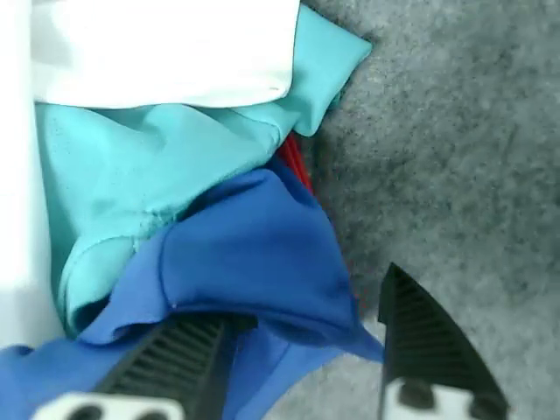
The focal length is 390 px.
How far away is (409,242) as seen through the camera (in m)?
0.159

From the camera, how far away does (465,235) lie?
155 millimetres

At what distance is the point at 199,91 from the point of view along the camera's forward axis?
13.5 cm

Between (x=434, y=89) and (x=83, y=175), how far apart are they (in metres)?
0.133

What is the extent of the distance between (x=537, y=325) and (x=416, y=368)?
0.096 m

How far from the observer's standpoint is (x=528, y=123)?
0.147m

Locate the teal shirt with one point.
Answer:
[132, 175]

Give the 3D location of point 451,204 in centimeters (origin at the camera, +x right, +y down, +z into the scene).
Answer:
(6.8, -0.3, 15.5)

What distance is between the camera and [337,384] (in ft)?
0.558

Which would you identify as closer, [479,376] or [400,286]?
[479,376]

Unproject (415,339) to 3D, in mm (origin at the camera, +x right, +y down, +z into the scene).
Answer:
(33, 31, 95)

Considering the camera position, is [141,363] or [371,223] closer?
[141,363]

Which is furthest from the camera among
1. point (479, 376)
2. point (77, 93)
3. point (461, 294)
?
point (461, 294)

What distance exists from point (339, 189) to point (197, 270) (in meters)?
0.078

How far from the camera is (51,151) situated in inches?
5.32

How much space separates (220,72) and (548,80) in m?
0.119

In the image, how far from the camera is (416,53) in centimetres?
15.3

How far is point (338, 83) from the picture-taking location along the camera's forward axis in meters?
0.141
